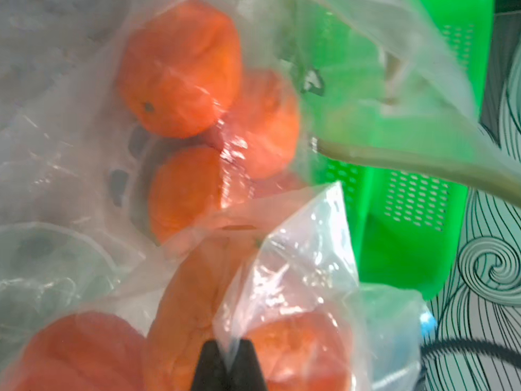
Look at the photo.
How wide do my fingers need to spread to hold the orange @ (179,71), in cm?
7.4 centimetres
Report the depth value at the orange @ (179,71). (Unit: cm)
18.7 centimetres
